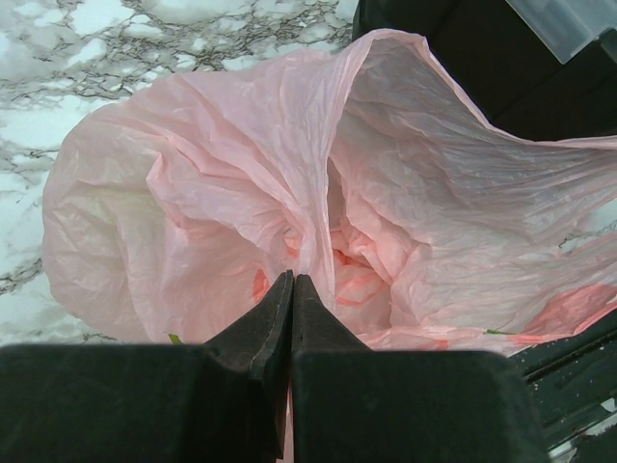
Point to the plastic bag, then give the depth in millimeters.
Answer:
(223, 174), 181 millimeters

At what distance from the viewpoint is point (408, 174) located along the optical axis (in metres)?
0.293

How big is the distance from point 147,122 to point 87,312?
0.393 feet

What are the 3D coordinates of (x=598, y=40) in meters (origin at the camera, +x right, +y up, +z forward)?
(0.146, 0.099, 0.190)

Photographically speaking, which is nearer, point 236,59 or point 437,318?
point 437,318

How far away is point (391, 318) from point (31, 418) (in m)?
0.298

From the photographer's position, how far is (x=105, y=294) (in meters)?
0.221

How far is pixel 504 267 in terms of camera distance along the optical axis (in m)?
0.284

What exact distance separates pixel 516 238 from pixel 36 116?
421 millimetres

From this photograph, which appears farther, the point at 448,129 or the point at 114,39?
the point at 114,39

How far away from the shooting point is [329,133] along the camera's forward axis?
16.0cm

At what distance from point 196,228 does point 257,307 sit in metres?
0.096

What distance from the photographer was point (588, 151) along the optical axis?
22.5 cm

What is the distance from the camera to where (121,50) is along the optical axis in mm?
363

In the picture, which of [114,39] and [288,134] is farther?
[114,39]

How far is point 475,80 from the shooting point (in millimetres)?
250

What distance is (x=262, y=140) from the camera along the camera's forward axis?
6.88 inches

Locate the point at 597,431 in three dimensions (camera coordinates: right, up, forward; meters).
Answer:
(0.280, -0.191, 0.366)
